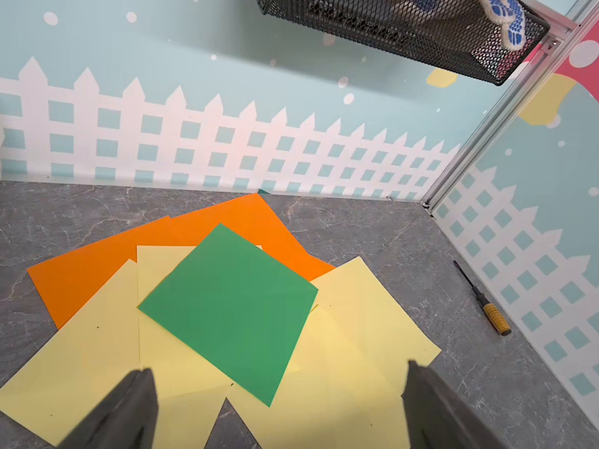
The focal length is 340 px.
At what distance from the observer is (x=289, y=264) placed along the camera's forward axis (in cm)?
57.2

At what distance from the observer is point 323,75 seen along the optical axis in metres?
0.578

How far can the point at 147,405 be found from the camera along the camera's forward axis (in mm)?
93

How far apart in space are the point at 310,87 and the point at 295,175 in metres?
0.185

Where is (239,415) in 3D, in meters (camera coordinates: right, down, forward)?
(-0.068, 0.197, 0.391)

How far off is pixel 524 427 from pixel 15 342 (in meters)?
0.677

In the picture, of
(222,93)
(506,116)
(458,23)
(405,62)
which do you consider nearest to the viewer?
(458,23)

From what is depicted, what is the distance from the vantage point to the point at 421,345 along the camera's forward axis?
0.575m

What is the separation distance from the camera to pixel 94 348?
370 mm

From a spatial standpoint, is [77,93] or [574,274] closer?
[77,93]

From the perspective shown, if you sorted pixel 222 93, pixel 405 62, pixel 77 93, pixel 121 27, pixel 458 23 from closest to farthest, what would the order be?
1. pixel 458 23
2. pixel 121 27
3. pixel 77 93
4. pixel 222 93
5. pixel 405 62

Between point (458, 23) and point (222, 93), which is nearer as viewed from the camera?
point (458, 23)

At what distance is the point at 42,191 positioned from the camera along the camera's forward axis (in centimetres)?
46.6

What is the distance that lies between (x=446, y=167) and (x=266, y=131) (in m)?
0.518

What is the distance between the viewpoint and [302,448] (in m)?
0.397

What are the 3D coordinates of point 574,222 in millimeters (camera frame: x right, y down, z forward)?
(524, -7, 698)

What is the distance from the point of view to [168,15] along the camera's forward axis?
1.391ft

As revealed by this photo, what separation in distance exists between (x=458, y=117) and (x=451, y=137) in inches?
1.92

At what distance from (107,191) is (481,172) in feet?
2.661

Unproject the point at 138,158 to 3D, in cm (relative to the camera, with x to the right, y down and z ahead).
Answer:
(-27.1, -10.4, 54.9)

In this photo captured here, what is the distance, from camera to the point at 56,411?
0.322 m

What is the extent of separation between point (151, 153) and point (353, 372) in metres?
0.445

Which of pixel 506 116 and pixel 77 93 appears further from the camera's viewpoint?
pixel 506 116
